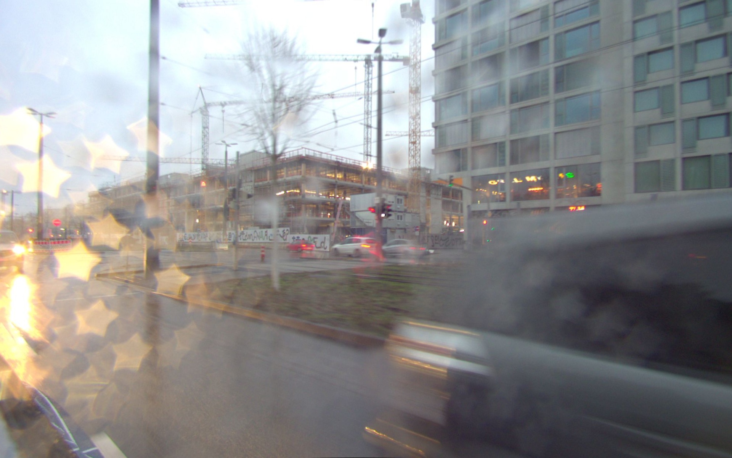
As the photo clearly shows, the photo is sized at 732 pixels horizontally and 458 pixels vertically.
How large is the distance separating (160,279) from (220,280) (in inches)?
89.0

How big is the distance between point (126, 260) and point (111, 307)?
28.1 feet

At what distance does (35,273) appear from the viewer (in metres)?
33.5

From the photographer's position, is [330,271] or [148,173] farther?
[330,271]

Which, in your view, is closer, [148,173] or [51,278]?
[148,173]

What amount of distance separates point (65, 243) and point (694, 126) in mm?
51433

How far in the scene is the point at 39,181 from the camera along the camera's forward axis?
3386 cm

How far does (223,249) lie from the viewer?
143 feet

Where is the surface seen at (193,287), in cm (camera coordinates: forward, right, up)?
(1091, -477, -166)

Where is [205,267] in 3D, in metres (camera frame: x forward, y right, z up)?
(16.72, -6.81, -1.69)

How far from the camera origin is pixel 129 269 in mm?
15637

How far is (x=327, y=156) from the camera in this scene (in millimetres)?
72588

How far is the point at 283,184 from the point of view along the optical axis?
72.9 m

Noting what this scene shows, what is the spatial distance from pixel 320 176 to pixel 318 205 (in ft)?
18.2

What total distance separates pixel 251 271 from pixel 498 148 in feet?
108

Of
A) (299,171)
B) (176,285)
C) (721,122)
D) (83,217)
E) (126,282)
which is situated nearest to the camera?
(176,285)

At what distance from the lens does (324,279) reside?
11798 mm

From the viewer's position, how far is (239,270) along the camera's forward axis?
14847mm

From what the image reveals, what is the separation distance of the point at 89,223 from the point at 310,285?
33.4 m

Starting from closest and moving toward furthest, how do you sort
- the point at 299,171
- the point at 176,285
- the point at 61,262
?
the point at 176,285, the point at 61,262, the point at 299,171

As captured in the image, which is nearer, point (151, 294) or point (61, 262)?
point (151, 294)

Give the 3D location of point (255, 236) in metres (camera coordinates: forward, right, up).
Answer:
(61.84, -17.01, -1.33)

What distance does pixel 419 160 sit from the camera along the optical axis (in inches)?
2973
